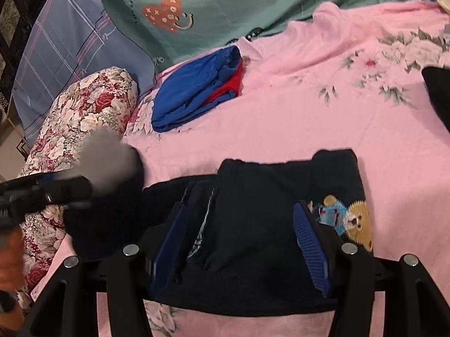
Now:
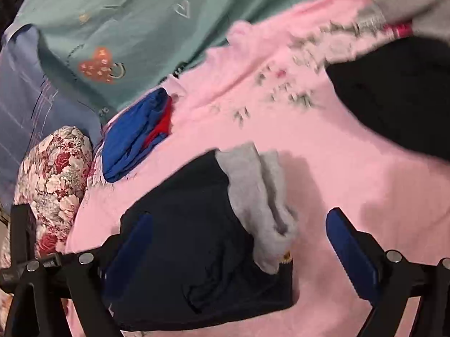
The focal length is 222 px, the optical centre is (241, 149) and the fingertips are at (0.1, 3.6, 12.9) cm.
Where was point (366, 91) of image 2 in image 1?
out of view
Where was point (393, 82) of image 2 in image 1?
out of view
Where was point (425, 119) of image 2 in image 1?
out of view
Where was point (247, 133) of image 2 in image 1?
[334, 113]
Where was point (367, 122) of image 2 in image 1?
out of view
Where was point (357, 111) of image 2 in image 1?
[447, 119]
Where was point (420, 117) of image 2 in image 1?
out of view
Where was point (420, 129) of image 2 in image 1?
out of view
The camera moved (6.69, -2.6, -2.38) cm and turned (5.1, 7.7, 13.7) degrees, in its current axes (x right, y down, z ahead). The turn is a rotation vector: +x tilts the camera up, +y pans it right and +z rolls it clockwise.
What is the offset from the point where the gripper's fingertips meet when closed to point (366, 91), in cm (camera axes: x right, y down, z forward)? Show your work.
In image 1: out of view, so can't triangulate
Estimated depth ≈ 20.5 cm
Right of the camera ≈ 13.4 cm
Down from the camera ≈ -6.3 cm
Offset = (right, down, depth) − fingertips = (13.4, -6.3, 20.5) − (0.1, 3.6, 12.9) = (13.3, -9.9, 7.6) cm
Would the fingertips close on that exact spot? no
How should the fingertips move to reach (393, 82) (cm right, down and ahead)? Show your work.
In image 1: out of view, so can't triangulate
Estimated depth ≈ 19.0 cm
Right of the camera ≈ 16.3 cm
Down from the camera ≈ -7.2 cm
Offset = (right, down, depth) − fingertips = (16.3, -7.2, 19.0) − (0.1, 3.6, 12.9) = (16.2, -10.8, 6.1) cm
Would the fingertips close on that exact spot? no
